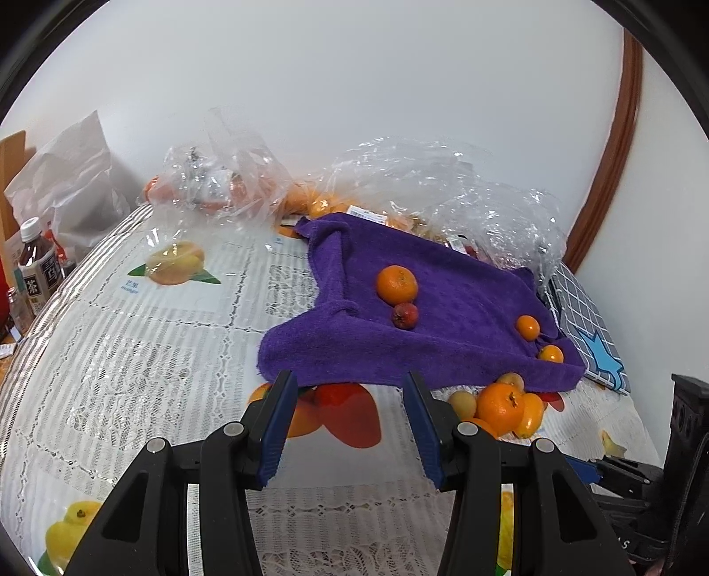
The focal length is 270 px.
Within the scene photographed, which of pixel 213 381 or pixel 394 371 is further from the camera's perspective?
pixel 394 371

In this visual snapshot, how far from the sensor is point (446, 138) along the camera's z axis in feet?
1.356

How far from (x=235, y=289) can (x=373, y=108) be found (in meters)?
0.378

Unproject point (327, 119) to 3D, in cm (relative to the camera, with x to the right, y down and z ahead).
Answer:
(-3.7, -30.9, 36.9)

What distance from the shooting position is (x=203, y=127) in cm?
33.3

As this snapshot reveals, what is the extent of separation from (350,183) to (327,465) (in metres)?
0.377

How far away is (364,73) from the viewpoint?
1.060 feet

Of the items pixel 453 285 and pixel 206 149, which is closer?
pixel 206 149

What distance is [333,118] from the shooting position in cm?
37.1

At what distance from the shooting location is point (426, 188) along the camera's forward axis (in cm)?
42.1

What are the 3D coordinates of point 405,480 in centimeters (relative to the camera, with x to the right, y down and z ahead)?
(3.3, 10.2, 13.5)

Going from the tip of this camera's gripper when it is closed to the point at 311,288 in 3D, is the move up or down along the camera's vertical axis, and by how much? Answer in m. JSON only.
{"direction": "up", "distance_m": 0.052}

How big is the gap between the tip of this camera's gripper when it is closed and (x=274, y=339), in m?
0.058

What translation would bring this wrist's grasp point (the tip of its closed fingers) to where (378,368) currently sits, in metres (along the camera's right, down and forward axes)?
(0.019, 0.007, 0.052)

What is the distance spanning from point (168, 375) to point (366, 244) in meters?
0.270

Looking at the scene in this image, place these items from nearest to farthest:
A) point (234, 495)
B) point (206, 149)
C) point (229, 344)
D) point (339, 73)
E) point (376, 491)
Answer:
point (234, 495), point (376, 491), point (229, 344), point (206, 149), point (339, 73)

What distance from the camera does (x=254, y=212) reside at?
0.946 feet

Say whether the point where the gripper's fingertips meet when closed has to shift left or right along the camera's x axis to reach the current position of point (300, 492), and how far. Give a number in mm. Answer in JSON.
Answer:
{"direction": "left", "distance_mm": 25}

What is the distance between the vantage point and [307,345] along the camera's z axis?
6.45 inches

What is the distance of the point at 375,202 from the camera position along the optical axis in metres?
0.397

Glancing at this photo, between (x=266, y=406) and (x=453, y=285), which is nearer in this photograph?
(x=266, y=406)

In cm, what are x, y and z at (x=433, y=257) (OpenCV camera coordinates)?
(11.7, -7.0, 36.7)

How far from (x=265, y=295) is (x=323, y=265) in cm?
6.1

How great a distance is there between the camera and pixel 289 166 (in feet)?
1.335

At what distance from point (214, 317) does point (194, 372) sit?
2.01 inches

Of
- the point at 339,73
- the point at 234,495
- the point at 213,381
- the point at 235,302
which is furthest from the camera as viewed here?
the point at 339,73

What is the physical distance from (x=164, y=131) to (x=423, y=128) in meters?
0.461
